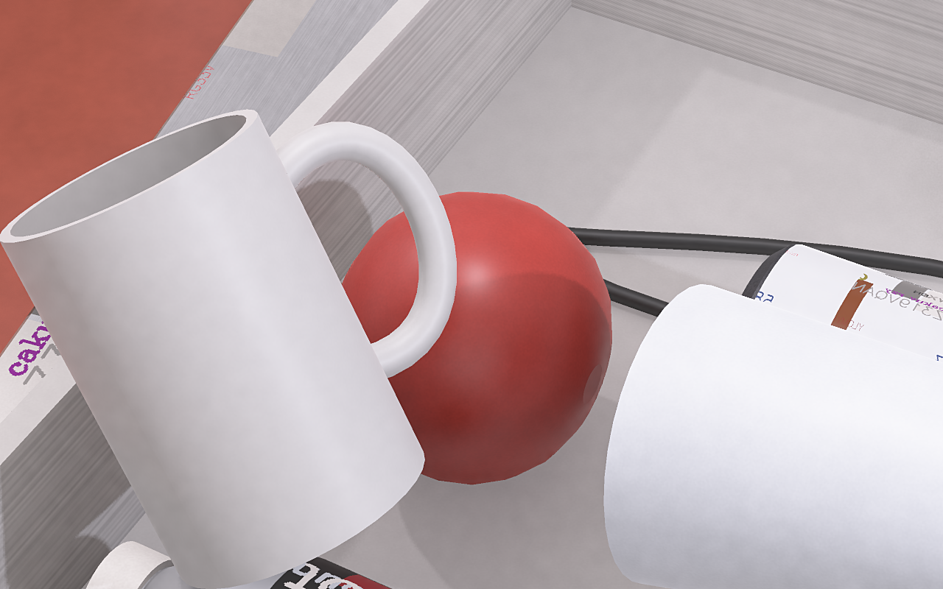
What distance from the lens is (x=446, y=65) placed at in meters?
0.697

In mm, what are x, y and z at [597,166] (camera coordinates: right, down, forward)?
(43, -44, 719)

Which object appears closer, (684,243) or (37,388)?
(37,388)

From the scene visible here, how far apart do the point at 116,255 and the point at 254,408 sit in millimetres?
48

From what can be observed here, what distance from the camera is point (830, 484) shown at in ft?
1.565

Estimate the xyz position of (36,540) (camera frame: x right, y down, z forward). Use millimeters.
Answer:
(-117, 66, 560)

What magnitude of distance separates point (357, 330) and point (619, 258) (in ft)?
0.617

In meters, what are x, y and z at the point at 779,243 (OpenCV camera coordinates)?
(0.101, -0.017, 0.683)

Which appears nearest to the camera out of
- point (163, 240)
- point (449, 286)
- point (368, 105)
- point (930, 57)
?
point (163, 240)

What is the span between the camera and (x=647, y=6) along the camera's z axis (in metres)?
0.765

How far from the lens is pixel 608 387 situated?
0.645 m

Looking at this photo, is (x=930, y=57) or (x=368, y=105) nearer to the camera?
(x=368, y=105)

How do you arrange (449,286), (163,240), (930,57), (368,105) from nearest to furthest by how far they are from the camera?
(163,240) → (449,286) → (368,105) → (930,57)

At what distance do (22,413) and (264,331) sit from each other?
90 mm

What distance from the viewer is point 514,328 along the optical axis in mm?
562

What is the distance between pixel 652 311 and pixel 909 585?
203mm

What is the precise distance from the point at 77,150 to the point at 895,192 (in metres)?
1.482

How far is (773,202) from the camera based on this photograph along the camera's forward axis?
0.705m

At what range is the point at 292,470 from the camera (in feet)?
1.624

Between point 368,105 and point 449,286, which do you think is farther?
point 368,105

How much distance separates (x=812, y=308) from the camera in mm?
565

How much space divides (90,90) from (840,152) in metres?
1.528

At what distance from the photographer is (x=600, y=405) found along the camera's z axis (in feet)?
2.100
